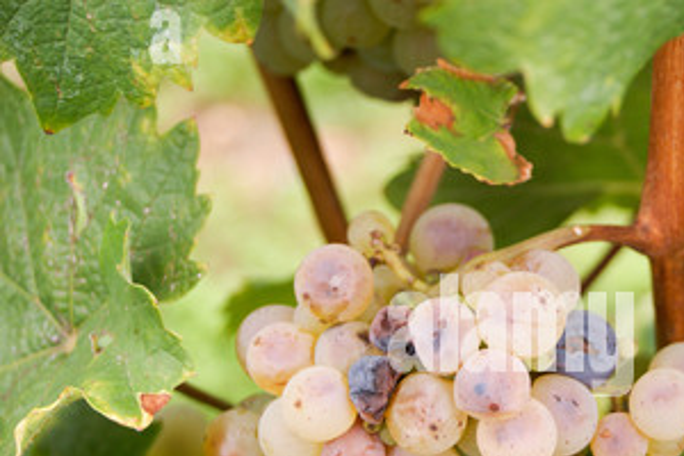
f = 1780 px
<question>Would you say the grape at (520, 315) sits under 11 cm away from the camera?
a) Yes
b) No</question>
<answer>b) No</answer>
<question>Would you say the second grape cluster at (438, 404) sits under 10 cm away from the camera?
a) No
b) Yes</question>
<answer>a) No</answer>
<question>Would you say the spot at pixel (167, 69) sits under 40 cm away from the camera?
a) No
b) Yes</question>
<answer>b) Yes</answer>
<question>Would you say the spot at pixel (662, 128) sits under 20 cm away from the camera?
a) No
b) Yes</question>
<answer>a) No</answer>
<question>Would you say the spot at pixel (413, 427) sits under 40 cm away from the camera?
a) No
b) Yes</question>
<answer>b) Yes</answer>
